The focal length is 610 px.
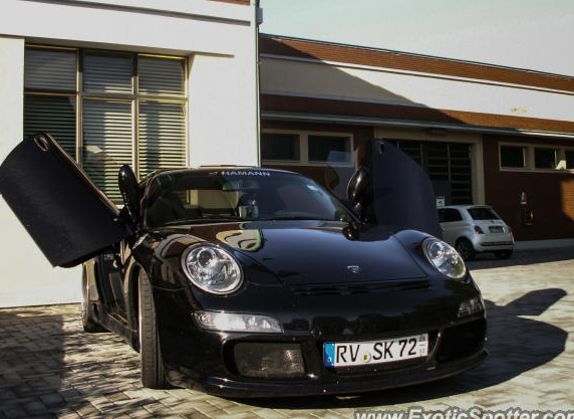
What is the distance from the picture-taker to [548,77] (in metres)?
22.3

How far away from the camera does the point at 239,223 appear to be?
402 cm

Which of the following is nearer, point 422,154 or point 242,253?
point 242,253

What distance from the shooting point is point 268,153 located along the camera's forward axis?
16.6 metres

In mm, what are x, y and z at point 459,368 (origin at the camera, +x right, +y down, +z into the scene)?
(898, 828, 3218)

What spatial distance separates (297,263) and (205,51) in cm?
644

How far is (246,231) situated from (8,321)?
415 cm

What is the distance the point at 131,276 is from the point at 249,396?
4.36 ft

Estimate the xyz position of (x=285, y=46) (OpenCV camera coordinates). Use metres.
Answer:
(-0.04, -4.39, 16.59)

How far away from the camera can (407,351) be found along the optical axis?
3.07 metres

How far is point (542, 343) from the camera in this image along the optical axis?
4.87 m

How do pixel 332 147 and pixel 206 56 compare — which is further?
pixel 332 147

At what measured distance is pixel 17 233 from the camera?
25.4 ft

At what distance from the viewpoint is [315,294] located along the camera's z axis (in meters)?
3.03

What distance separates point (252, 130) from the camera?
913 cm

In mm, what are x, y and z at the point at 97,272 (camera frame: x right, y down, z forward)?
(-1564, 523, 5046)

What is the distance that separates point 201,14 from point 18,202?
541 cm

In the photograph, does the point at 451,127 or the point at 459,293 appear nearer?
the point at 459,293

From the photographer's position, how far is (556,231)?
21.9m

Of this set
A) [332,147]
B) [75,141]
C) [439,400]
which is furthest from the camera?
[332,147]

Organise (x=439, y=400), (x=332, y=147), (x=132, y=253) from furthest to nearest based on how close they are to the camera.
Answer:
(x=332, y=147)
(x=132, y=253)
(x=439, y=400)

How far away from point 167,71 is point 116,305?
564cm

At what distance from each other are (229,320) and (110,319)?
1.96m
